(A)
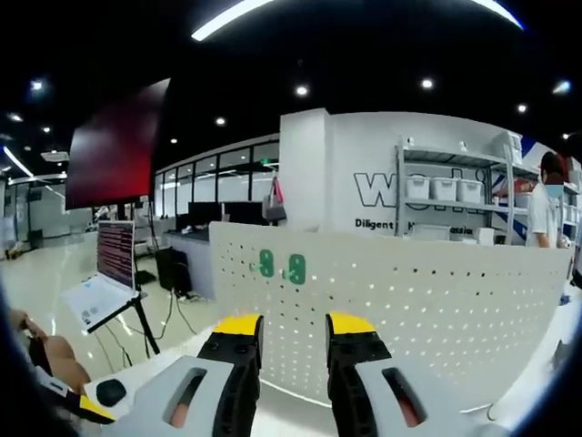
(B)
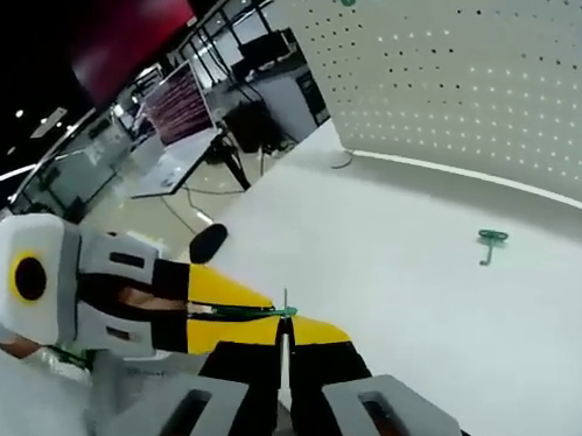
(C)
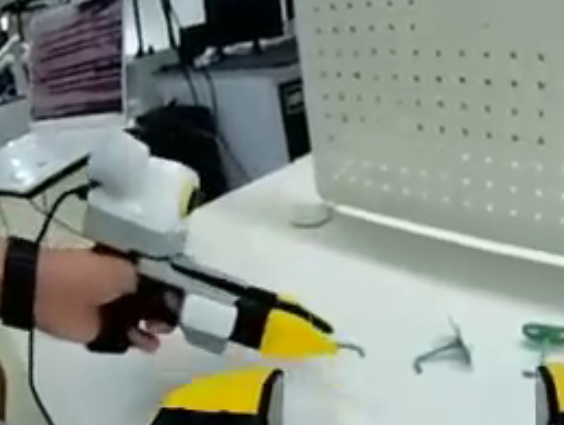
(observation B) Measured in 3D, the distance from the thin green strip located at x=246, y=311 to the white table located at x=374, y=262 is 0.2 meters.
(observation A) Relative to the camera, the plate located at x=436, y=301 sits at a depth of 0.2 meters.
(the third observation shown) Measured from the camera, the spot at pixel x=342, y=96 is 0.5 meters away.
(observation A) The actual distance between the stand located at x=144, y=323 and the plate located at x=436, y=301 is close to 1.0 meters.
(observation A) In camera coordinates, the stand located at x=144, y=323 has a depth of 0.6 meters.
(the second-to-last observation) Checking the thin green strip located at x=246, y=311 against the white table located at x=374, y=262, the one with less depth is the thin green strip.
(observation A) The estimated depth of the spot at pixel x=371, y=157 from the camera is 2.4 meters.
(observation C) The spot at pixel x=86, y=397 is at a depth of 0.4 meters.
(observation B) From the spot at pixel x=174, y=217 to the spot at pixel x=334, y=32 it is 2.7 meters.
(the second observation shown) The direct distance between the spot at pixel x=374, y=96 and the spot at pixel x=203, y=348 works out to 0.4 meters.
